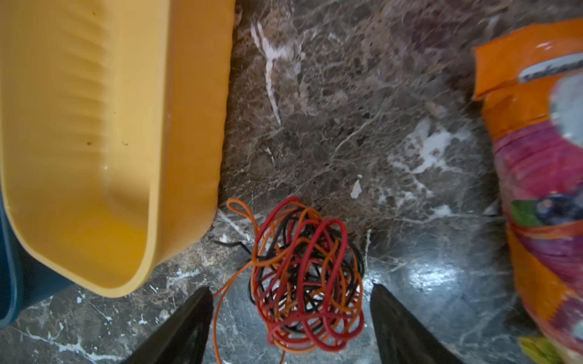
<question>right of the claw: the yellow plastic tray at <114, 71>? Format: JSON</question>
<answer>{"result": false}</answer>
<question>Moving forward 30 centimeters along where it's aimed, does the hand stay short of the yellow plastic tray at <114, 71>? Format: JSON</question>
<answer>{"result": false}</answer>
